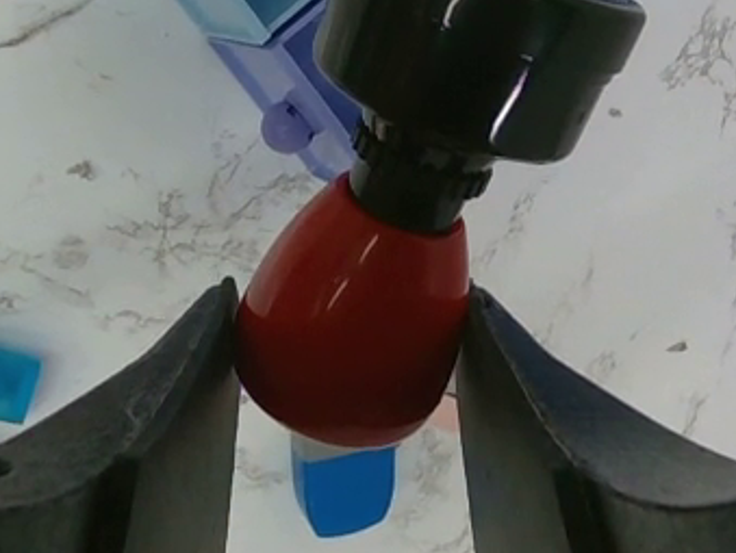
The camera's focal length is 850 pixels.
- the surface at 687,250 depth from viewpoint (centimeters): 45.4
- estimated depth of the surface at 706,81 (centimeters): 42.9
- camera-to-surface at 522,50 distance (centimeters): 9.7
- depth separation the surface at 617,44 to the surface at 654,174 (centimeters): 32.9
